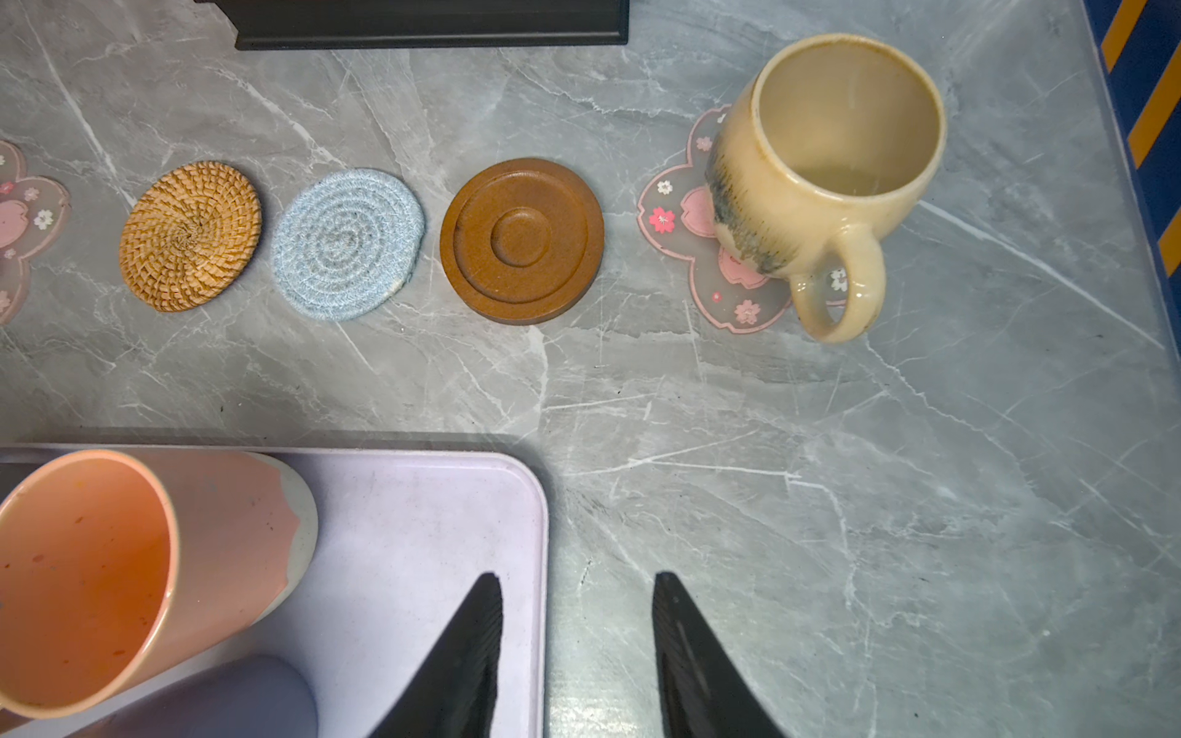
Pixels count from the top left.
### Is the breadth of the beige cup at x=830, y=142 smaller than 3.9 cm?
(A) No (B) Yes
A

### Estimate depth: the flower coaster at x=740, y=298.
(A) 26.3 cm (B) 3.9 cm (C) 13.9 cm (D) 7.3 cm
A

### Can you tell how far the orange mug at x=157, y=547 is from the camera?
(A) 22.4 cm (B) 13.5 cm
A

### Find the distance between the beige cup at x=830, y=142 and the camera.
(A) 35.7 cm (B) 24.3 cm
B

